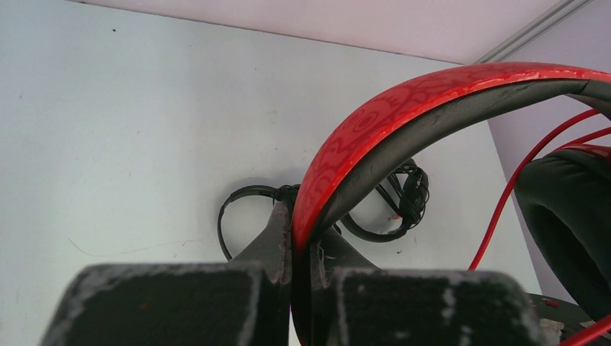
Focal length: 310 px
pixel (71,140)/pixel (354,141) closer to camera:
Pixel (354,141).
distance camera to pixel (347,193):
97 mm.
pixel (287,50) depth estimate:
622 mm.
